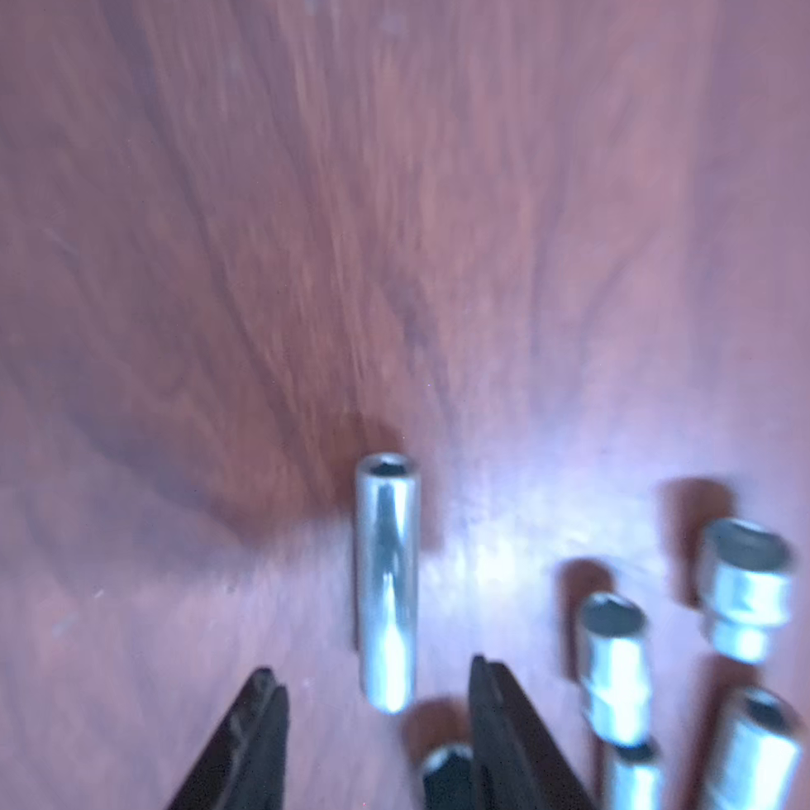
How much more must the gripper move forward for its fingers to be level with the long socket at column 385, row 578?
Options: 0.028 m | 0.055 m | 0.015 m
0.015 m
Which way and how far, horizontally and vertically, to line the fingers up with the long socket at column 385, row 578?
Left by 0.000 m, then up by 0.006 m
